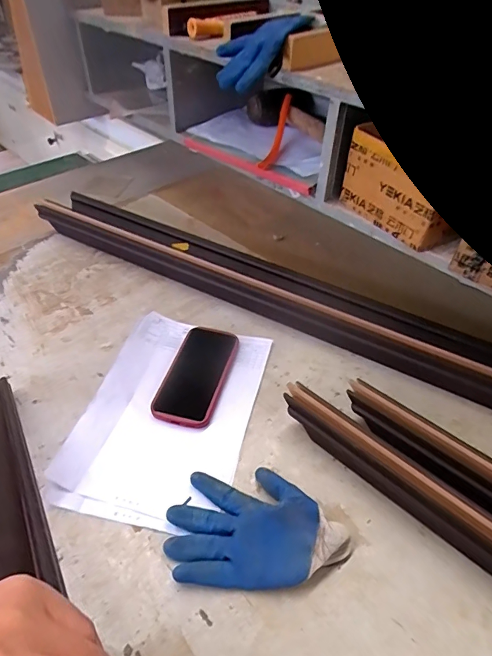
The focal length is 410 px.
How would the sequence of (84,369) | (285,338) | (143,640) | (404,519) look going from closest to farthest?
(143,640) → (404,519) → (84,369) → (285,338)

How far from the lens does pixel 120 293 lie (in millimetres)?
738

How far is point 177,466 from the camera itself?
496mm

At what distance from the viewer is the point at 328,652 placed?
0.378 metres

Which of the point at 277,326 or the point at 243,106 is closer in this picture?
the point at 277,326

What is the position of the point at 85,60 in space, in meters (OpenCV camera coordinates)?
(-0.369, -0.617, 0.952)

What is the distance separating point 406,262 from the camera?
2.747 feet

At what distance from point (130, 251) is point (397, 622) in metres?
0.696

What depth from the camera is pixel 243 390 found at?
584mm

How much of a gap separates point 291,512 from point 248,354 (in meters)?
0.256

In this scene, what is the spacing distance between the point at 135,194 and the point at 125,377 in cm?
65.9

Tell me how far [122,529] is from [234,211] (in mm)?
832

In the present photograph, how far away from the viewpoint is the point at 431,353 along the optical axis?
61.1 centimetres

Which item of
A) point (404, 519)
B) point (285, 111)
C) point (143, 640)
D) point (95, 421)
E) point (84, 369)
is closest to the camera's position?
point (143, 640)

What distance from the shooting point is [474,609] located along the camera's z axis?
40.4 centimetres

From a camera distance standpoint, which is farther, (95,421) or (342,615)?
(95,421)

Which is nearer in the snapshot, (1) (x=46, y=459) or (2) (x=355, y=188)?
(1) (x=46, y=459)

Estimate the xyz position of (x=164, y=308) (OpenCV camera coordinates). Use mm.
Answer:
(-138, -34, 701)

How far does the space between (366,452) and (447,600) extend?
0.155 metres

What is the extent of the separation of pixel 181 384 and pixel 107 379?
0.357ft

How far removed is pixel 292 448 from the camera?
1.723ft

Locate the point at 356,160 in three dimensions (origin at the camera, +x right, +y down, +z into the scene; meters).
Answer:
(0.161, -0.243, 0.599)

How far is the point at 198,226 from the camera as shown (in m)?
0.929
